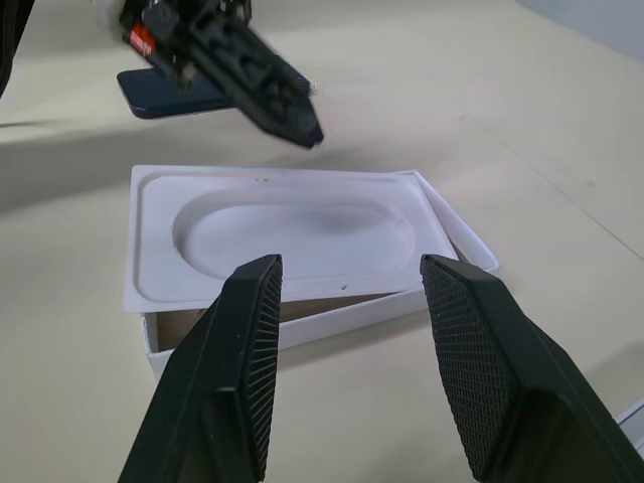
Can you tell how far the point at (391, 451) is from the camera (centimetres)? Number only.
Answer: 14.3
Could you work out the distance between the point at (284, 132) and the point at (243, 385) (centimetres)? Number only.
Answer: 17.1
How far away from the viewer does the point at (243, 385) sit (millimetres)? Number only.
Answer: 61
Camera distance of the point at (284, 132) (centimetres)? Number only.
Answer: 21.2
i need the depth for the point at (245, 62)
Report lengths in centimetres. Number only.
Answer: 19.0
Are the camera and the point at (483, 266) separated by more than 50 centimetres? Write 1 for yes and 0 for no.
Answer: 0
